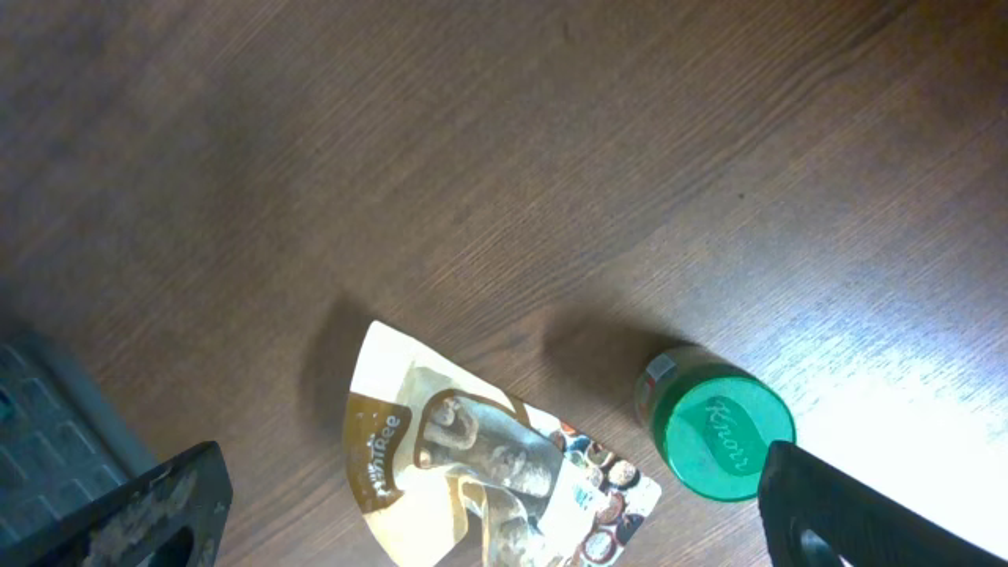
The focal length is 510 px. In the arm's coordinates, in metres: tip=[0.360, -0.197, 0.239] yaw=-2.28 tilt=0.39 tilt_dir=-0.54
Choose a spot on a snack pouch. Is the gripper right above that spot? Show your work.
Snack pouch: pixel (452, 448)
Spot straight below the gripper: (527, 317)
Gap right in the image ≈ -0.045 m
Gap up in the image ≈ -0.077 m
Image right, in the arm's axes = (cos(yaw), sin(yaw)) = (cos(-2.28), sin(-2.28)) = (-0.651, -0.759)
Image up, in the arm's axes = (-sin(yaw), cos(yaw)) = (0.759, -0.651)
Move = gap right · image right + gap up · image up = -0.045 · (-0.651, -0.759) + (-0.077) · (0.759, -0.651) = (-0.029, 0.084) m
New position = tip + move = (0.360, -0.197) + (-0.029, 0.084) = (0.331, -0.113) m
Length of the move = √((-0.029)² + 0.084²) = 0.089 m
Lined up (within 0.02 m)? 0.089 ≥ 0.02, so no
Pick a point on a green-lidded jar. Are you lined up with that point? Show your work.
Green-lidded jar: pixel (712, 415)
Spot straight below the gripper: (527, 317)
Gap right in the image ≈ 0.094 m
Gap up in the image ≈ -0.039 m
Image right, in the arm's axes = (cos(yaw), sin(yaw)) = (cos(-2.28), sin(-2.28)) = (-0.651, -0.759)
Image up, in the arm's axes = (-sin(yaw), cos(yaw)) = (0.759, -0.651)
Move = gap right · image right + gap up · image up = 0.094 · (-0.651, -0.759) + (-0.039) · (0.759, -0.651) = (-0.091, -0.046) m
New position = tip + move = (0.360, -0.197) + (-0.091, -0.046) = (0.269, -0.243) m
Length of the move = √((-0.091)² + (-0.046)²) = 0.102 m
Lined up (within 0.02 m)? 0.102 ≥ 0.02, so no
